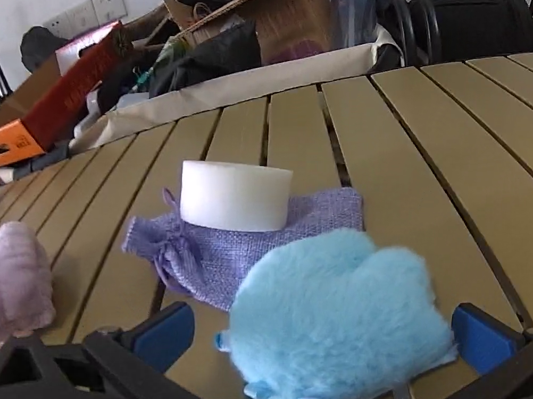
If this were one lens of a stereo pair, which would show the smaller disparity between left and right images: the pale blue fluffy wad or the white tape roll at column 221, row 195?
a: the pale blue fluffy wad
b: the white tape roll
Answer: b
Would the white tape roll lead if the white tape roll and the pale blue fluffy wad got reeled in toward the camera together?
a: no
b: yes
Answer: a
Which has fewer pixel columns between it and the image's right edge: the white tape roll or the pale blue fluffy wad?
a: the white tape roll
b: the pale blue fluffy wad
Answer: b
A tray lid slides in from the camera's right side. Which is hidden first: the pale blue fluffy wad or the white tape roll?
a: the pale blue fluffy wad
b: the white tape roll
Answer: a
